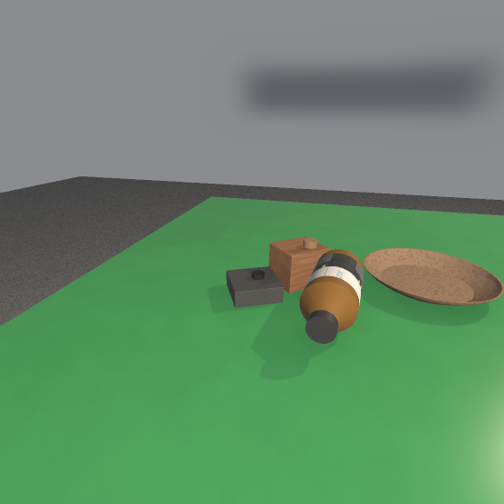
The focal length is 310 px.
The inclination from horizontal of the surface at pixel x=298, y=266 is 90°.
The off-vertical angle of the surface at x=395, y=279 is 90°.
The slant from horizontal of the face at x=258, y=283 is 2°.
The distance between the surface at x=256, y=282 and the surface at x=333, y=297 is 12 centimetres.
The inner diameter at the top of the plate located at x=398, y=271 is 17 centimetres.
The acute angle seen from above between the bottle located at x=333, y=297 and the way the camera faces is 21°.
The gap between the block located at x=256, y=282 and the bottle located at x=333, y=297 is 3 centimetres.
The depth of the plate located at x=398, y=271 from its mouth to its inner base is 2 centimetres.
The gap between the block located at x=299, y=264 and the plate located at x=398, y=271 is 6 centimetres.
